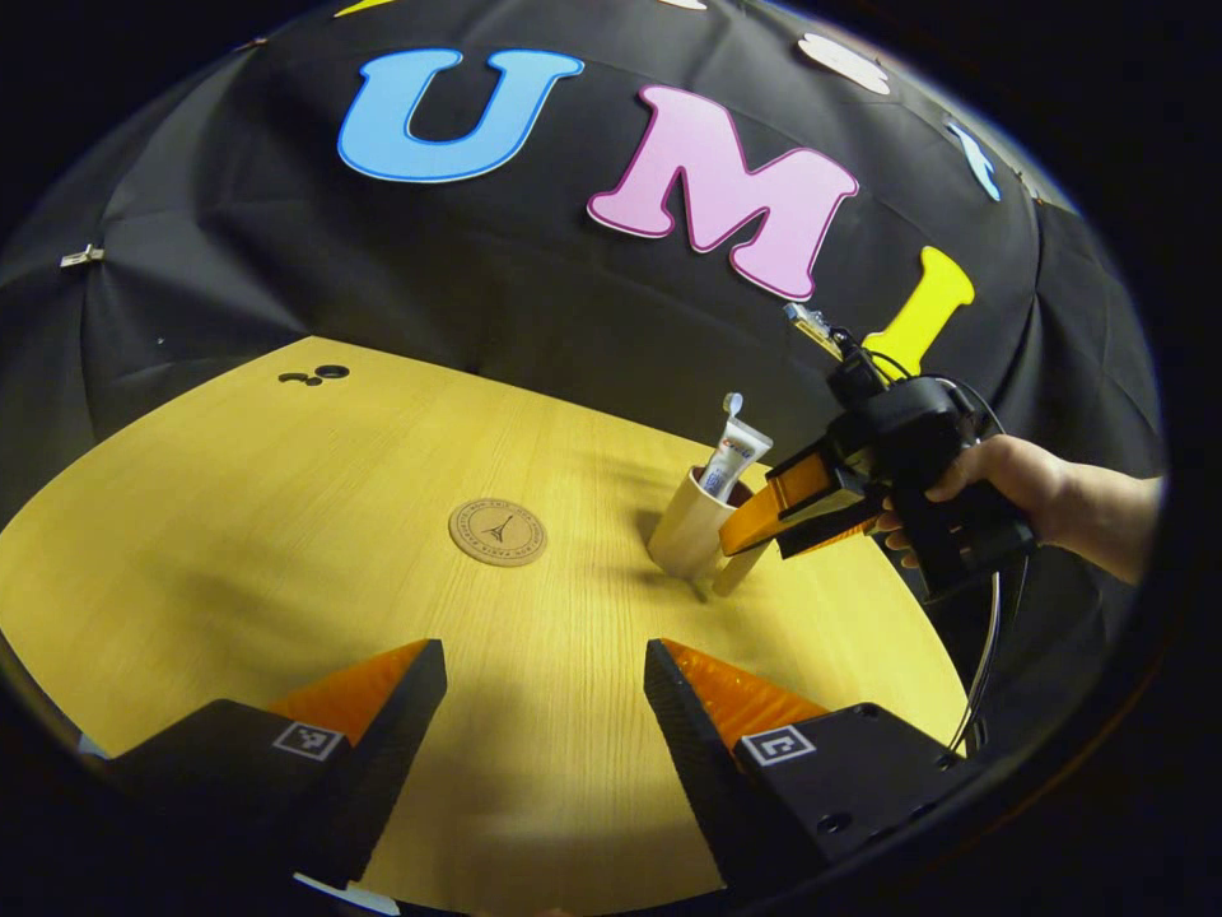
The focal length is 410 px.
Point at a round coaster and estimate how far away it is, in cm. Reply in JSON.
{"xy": [498, 533], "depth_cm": 35.4}
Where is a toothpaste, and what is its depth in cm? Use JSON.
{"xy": [741, 447], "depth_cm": 32.9}
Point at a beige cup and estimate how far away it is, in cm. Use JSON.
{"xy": [685, 543], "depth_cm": 35.7}
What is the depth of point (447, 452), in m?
0.440
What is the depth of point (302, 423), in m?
0.394
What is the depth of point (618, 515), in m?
0.435
